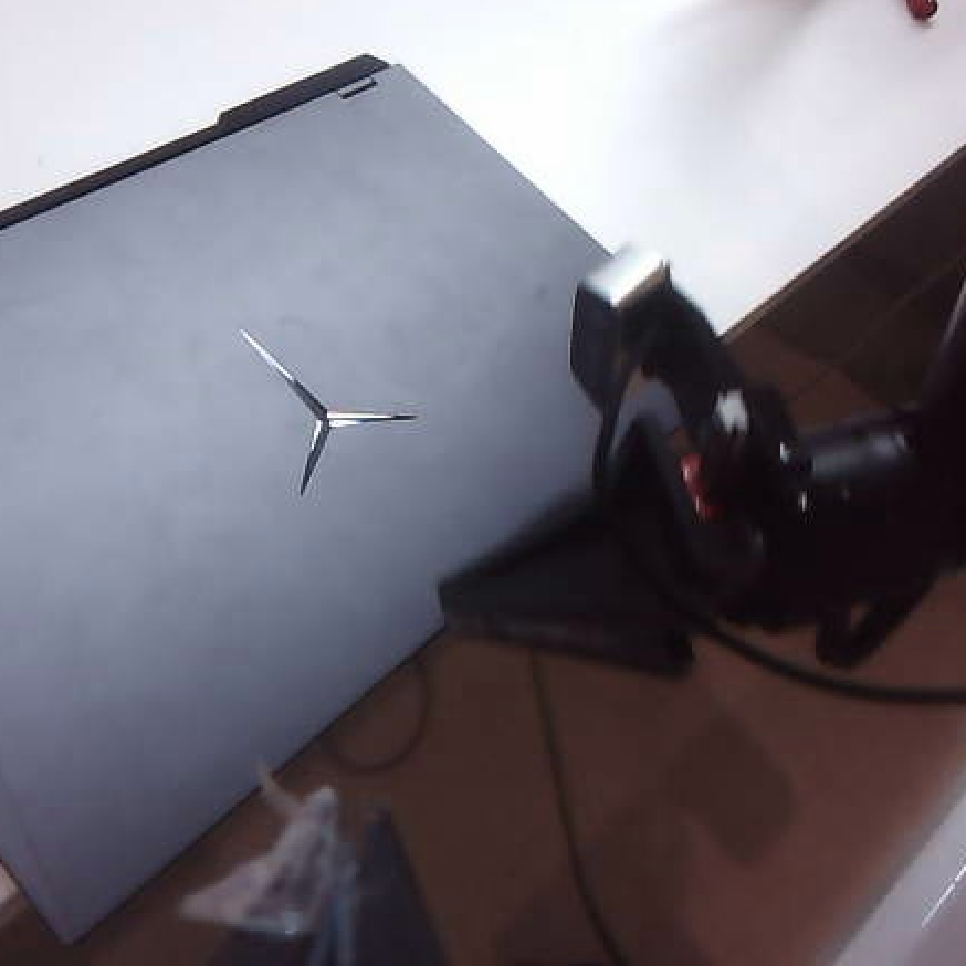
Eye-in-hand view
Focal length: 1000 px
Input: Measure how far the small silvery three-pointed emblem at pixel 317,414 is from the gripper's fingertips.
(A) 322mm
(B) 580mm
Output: A
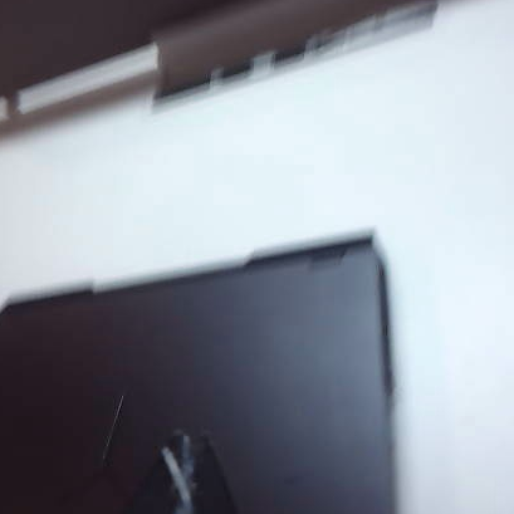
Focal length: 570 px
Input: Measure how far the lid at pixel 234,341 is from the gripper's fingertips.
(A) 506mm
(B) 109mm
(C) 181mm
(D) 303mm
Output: D
